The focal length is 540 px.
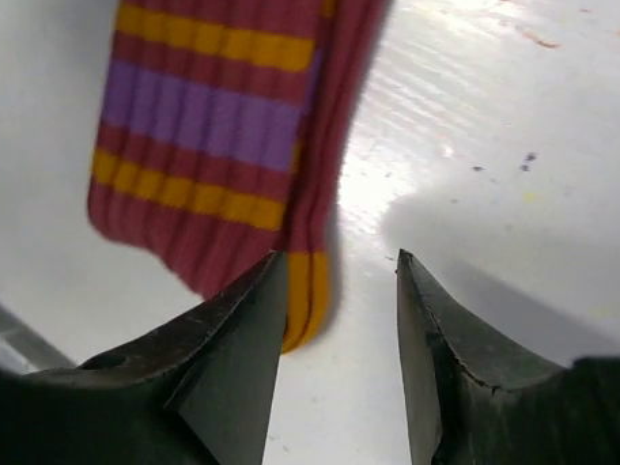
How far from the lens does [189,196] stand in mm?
192

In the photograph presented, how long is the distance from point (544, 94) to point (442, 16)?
0.04 metres

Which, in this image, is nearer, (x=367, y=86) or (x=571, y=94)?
(x=571, y=94)

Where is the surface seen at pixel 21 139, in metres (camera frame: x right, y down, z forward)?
(-0.135, -0.044, 0.260)

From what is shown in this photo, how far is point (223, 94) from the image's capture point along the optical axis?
7.11 inches

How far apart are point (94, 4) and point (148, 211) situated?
3.89 inches

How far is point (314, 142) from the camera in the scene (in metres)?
0.18

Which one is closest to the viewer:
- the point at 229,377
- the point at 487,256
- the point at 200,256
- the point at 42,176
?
the point at 229,377

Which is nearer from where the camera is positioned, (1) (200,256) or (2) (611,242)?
(2) (611,242)

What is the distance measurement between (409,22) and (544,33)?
0.141 ft

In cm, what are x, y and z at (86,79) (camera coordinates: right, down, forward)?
(-9.6, -6.6, 23.6)

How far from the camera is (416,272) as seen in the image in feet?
0.40

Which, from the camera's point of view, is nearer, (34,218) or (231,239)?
(231,239)

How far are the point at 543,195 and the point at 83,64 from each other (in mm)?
196

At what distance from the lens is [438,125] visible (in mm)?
173

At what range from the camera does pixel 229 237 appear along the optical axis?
0.631 feet

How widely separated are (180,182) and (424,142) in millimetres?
87

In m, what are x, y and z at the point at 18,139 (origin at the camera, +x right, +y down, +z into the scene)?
(-0.137, -0.044, 0.261)

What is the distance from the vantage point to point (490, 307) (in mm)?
177

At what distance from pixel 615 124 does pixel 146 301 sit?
0.648ft

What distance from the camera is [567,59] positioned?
0.499 feet

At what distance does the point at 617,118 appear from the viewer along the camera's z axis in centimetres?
14.9

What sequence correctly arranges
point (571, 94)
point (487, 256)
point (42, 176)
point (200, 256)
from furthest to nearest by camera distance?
point (42, 176) → point (200, 256) → point (487, 256) → point (571, 94)
